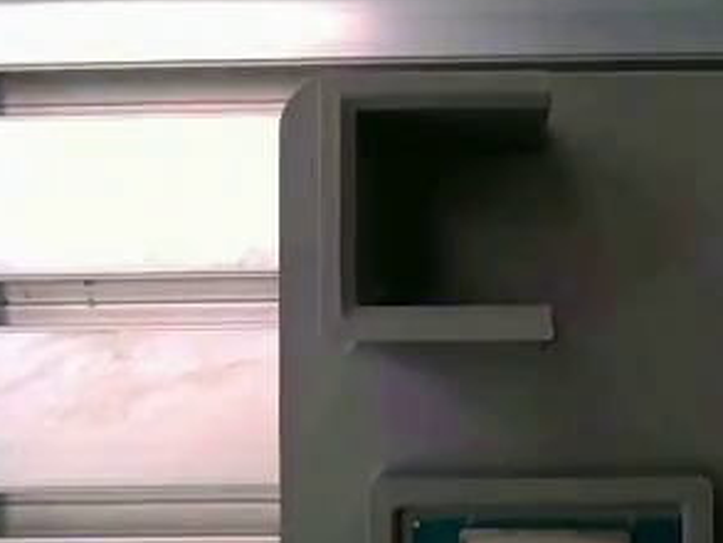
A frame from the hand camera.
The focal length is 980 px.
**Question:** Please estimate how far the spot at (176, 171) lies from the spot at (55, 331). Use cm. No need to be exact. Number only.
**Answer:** 4

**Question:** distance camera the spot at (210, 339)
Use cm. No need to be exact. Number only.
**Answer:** 19

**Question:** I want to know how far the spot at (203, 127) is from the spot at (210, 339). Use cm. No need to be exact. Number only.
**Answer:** 4

